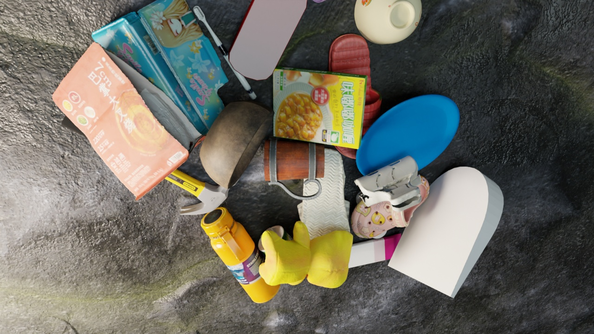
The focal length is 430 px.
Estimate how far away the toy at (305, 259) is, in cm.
85.7
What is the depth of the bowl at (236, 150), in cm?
75.0
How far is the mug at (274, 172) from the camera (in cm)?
81.7
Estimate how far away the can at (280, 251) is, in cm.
93.1
